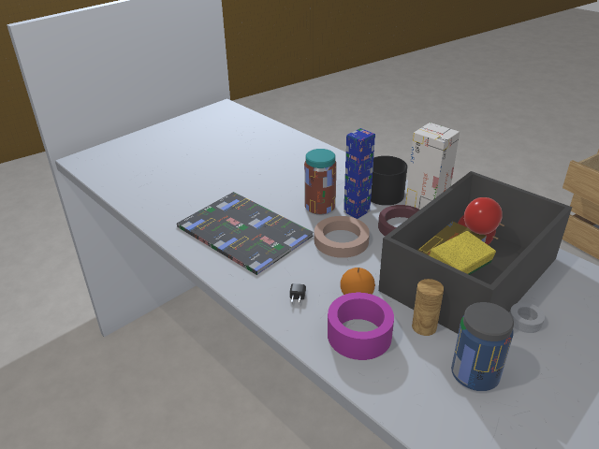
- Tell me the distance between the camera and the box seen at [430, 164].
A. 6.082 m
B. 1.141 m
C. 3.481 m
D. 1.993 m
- B
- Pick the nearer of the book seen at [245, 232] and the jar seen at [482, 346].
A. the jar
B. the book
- A
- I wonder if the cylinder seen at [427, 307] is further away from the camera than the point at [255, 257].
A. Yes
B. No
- B
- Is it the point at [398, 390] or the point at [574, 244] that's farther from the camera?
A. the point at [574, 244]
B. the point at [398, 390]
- A
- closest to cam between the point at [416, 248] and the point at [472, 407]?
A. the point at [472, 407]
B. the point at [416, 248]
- A
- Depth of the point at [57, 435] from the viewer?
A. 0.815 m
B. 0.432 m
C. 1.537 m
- C
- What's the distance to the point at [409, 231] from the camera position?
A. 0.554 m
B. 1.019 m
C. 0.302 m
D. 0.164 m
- B
